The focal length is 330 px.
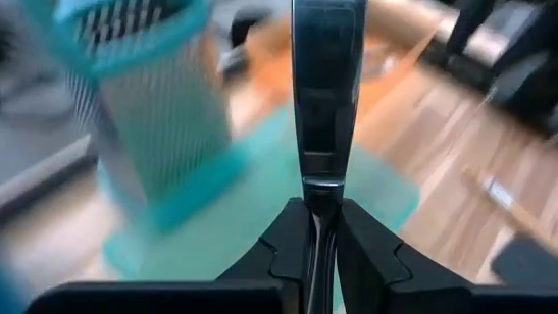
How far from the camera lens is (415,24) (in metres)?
0.564

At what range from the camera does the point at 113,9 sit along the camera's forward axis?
0.829 feet

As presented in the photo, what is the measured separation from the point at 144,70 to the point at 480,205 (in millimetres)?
410

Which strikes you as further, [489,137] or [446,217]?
[489,137]

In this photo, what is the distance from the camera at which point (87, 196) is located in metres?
0.383

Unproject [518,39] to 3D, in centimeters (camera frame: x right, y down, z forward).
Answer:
(17.6, -8.6, 23.4)

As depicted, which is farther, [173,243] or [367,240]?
[173,243]

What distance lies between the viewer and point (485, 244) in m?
0.377

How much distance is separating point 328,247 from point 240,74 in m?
0.443

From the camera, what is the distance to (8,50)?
4.283 ft

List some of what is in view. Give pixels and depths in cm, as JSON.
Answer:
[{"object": "silver utensil", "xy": [326, 79], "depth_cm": 8.2}]

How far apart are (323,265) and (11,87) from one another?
2089mm

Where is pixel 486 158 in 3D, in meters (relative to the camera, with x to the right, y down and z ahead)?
(0.293, 0.002, 0.453)

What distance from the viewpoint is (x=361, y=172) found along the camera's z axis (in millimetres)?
426

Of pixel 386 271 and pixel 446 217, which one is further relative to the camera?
pixel 446 217

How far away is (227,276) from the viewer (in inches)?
2.40

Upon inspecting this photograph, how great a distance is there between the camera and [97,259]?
34.3 centimetres

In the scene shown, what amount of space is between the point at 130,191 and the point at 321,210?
0.907 ft
